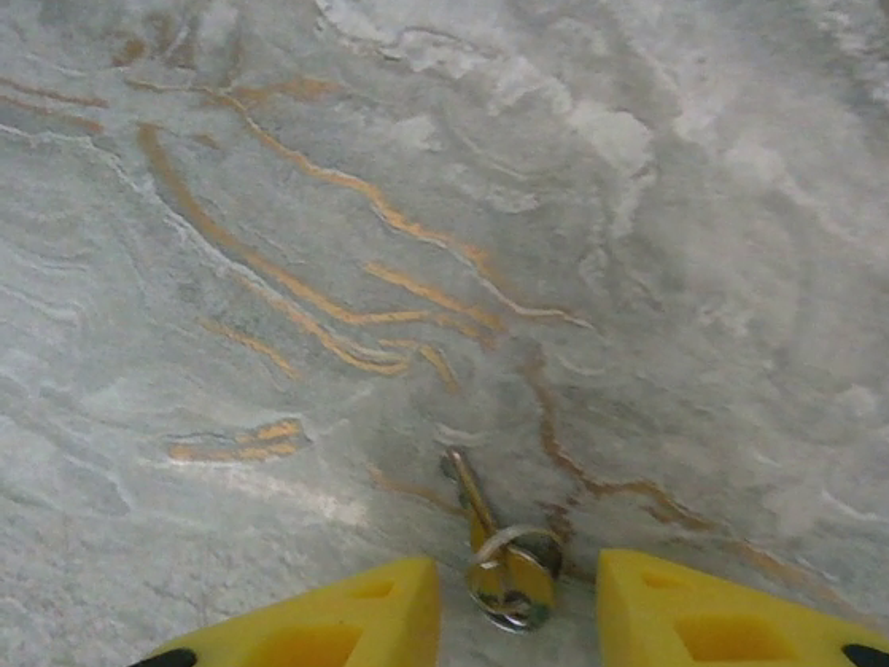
Query: At what distance from the camera does the key appear?
Result: 9.4 cm
